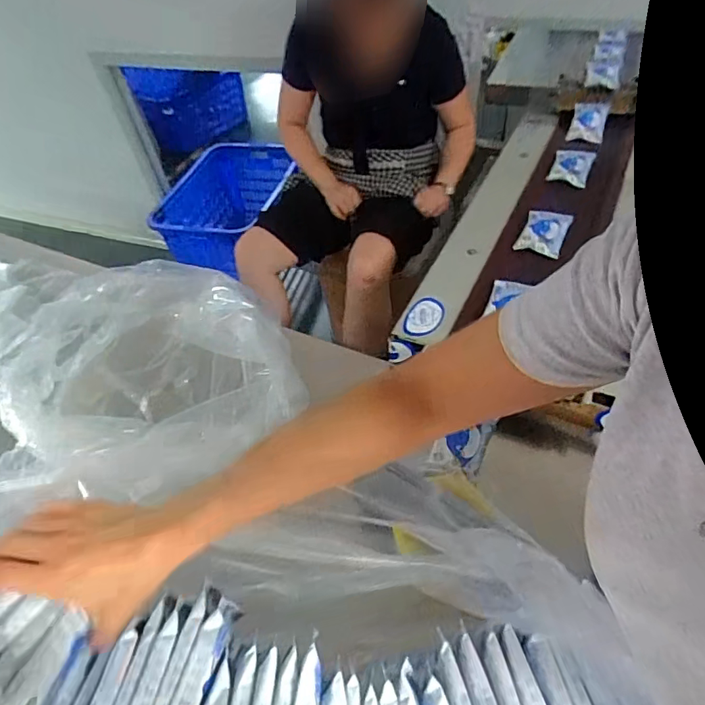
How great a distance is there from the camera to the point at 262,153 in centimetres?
231.3

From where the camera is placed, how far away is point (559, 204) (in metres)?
1.001

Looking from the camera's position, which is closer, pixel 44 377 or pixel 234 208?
pixel 44 377

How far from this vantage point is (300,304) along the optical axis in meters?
1.891

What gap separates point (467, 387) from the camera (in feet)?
1.196

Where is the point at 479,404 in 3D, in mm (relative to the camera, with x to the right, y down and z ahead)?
(95, 39, 365)

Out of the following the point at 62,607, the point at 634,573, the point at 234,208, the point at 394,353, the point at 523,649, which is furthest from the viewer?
the point at 234,208

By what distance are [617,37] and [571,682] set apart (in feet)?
4.824

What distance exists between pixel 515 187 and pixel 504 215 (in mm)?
69

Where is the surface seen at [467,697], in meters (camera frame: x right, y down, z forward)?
(0.094, 0.283, 0.399)

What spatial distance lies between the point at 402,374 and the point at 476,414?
0.063 metres

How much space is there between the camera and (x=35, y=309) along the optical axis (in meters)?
1.137

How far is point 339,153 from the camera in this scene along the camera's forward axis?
4.668 ft

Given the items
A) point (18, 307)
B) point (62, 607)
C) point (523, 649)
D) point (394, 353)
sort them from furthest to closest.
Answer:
point (18, 307) → point (394, 353) → point (523, 649) → point (62, 607)

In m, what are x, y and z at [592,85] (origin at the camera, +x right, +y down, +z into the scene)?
(0.601, -0.670, 1.220)

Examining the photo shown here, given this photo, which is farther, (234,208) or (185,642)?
(234,208)

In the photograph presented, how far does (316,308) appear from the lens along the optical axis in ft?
6.232

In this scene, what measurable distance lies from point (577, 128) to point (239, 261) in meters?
0.930

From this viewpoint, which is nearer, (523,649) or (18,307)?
(523,649)

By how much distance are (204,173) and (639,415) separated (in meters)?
2.357

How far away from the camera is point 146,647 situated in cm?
44.1

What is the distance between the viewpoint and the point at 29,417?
74.2cm

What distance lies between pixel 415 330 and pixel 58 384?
675 mm
